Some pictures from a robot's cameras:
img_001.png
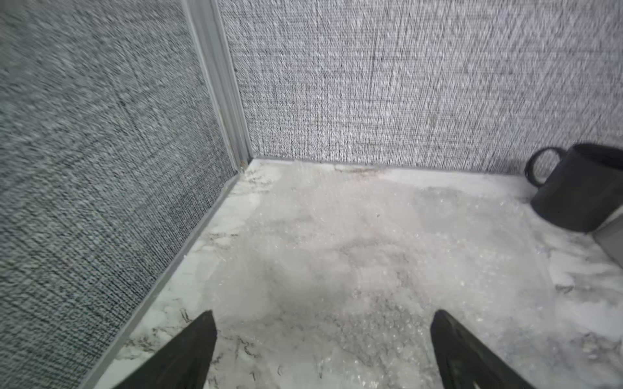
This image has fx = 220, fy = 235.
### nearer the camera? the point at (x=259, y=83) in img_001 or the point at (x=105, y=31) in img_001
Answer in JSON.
{"answer": "point at (x=105, y=31) in img_001"}

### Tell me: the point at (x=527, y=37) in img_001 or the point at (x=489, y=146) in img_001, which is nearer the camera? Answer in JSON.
{"answer": "point at (x=527, y=37) in img_001"}

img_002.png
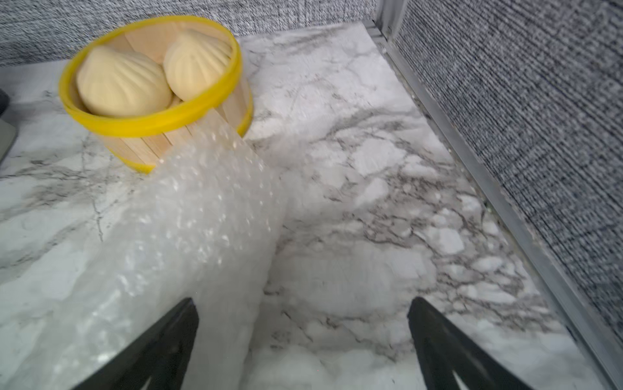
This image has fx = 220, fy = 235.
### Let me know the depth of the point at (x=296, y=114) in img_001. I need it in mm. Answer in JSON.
{"answer_mm": 466}

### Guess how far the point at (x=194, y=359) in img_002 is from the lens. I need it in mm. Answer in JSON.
{"answer_mm": 101}

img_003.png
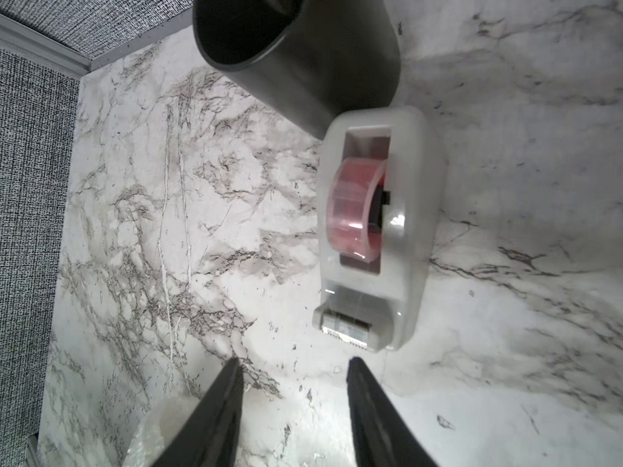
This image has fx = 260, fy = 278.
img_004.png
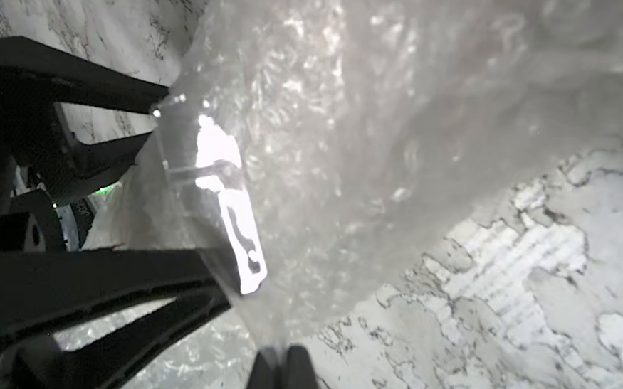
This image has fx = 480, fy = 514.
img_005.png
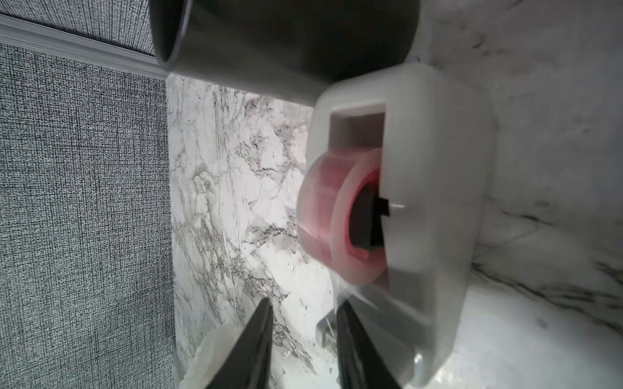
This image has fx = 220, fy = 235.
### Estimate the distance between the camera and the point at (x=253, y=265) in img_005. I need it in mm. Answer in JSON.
{"answer_mm": 237}

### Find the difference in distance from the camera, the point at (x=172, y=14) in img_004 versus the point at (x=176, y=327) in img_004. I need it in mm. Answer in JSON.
{"answer_mm": 86}

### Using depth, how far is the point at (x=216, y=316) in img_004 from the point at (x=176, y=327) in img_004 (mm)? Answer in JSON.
{"answer_mm": 11}

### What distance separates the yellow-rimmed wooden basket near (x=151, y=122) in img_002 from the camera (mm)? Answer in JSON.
{"answer_mm": 173}

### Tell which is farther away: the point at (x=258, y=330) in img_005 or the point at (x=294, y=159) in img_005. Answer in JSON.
{"answer": "point at (x=294, y=159) in img_005"}

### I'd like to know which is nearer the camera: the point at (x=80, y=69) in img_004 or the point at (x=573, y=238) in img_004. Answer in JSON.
{"answer": "point at (x=573, y=238) in img_004"}

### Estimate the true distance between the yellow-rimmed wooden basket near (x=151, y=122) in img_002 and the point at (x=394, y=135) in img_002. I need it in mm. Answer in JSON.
{"answer_mm": 238}

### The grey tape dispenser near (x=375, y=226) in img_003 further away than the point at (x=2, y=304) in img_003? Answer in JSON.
{"answer": false}

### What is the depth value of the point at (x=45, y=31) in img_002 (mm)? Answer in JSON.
{"answer_mm": 304}

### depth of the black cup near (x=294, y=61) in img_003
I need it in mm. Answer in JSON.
{"answer_mm": 107}

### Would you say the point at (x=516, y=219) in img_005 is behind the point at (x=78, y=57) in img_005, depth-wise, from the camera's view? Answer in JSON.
{"answer": false}

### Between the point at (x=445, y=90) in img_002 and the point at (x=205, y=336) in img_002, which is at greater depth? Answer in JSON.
{"answer": "point at (x=445, y=90) in img_002"}

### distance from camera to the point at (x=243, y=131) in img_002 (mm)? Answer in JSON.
{"answer_mm": 239}

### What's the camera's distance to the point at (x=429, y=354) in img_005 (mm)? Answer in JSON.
{"answer_mm": 81}

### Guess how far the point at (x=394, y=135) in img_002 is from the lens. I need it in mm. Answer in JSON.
{"answer_mm": 249}

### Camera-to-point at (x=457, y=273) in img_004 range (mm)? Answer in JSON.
{"answer_mm": 159}

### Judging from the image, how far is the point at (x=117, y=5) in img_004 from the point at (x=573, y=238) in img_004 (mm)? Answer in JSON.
{"answer_mm": 250}

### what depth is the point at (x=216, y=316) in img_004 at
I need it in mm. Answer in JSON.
{"answer_mm": 143}

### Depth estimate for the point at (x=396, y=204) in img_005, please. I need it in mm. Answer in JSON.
{"answer_mm": 65}

